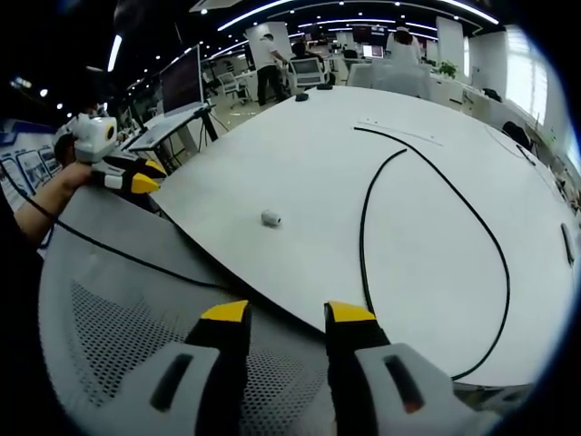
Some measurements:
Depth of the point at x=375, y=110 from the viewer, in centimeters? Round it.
60 cm
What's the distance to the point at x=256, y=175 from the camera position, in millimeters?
426 mm
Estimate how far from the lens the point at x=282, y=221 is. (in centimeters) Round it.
32 cm
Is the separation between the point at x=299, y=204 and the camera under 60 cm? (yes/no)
yes
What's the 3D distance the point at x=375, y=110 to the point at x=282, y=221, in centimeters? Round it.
61 cm
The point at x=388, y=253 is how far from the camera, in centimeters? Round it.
25 cm
